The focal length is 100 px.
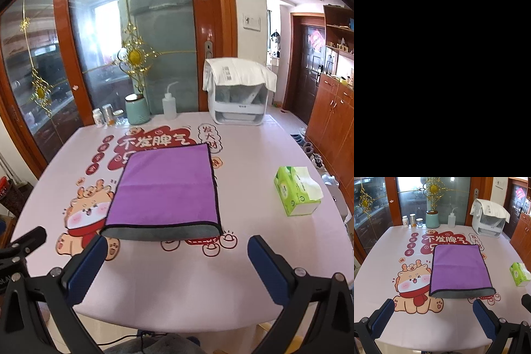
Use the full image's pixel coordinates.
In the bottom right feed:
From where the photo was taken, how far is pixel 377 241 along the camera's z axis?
1.989 ft

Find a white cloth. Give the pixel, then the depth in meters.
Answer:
(494, 209), 0.540 meters

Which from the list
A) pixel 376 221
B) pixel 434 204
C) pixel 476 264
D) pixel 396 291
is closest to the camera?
pixel 396 291

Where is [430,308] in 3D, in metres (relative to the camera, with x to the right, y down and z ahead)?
(-0.041, 0.159, 0.328)

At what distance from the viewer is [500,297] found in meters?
0.37

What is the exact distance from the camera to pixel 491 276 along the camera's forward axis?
1.483ft

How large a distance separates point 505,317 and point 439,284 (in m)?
0.34

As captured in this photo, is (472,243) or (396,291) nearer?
(396,291)

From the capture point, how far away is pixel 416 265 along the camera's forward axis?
18.16 inches

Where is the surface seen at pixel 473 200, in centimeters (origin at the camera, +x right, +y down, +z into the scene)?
(28.4, -57.0, 65.3)

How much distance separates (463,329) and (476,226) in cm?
71.3

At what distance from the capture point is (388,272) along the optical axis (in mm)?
418

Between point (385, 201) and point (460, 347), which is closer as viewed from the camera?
point (460, 347)

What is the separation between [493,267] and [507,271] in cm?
11.6

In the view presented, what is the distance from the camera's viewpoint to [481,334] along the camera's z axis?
0.27 metres

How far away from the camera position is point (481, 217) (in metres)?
0.61

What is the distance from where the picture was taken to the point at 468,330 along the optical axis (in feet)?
0.91

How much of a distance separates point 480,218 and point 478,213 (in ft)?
0.13
